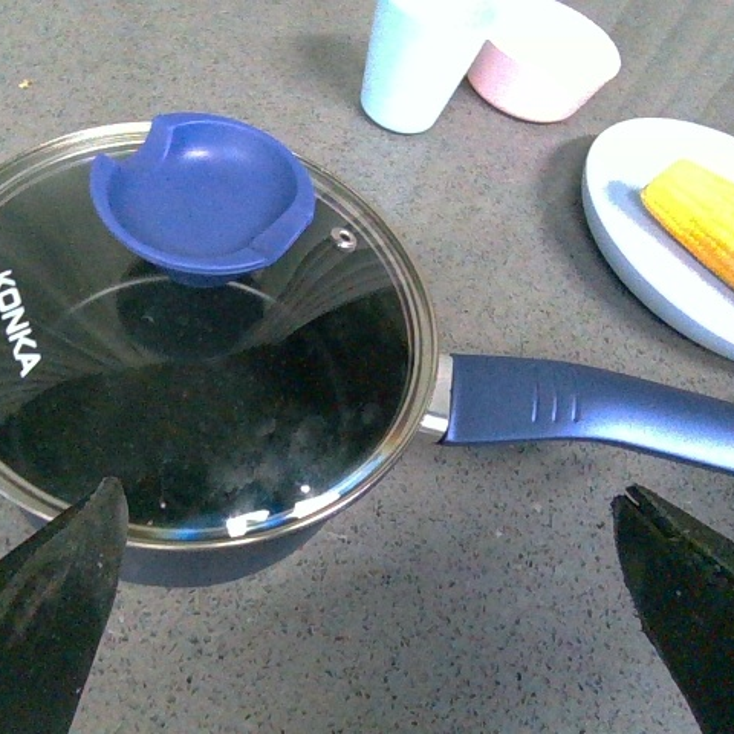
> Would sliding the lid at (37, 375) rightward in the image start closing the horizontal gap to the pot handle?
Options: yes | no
yes
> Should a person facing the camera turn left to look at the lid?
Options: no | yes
no
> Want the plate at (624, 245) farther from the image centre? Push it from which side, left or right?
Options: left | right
left
